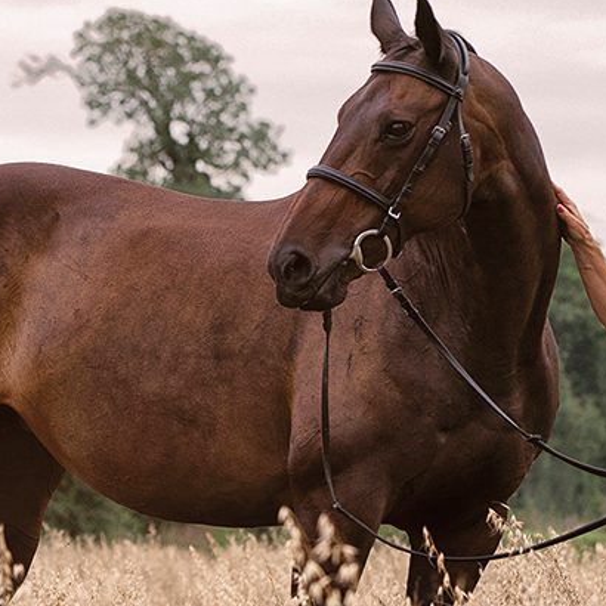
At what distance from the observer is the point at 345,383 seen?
5243 mm

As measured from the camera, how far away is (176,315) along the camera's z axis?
236 inches

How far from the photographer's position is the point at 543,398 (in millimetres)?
5395

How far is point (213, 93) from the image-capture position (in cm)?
2805

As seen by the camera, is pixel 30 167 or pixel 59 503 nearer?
pixel 30 167

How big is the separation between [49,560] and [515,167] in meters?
7.82

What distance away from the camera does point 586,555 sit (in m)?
10.6

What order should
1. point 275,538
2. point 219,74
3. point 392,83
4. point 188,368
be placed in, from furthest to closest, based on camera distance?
point 219,74, point 275,538, point 188,368, point 392,83

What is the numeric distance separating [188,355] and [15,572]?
1416 millimetres

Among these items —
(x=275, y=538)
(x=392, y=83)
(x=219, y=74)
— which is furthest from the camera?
(x=219, y=74)

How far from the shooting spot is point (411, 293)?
529 centimetres

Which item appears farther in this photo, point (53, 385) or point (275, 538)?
point (275, 538)

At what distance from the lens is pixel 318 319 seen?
549cm

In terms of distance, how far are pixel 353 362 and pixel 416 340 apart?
8.6 inches

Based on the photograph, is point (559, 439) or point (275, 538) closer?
point (275, 538)

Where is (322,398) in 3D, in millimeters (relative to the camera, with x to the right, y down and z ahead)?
(66, 313, 5242)

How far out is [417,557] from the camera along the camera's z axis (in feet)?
18.6

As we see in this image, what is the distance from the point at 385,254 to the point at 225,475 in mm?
1377

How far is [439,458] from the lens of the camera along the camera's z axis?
5198mm

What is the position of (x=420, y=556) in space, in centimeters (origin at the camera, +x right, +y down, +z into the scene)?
(40, 86, 538)

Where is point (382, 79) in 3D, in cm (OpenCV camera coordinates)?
(24, -68, 493)

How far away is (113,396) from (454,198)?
5.94 feet

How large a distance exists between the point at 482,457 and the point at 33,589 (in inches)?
131
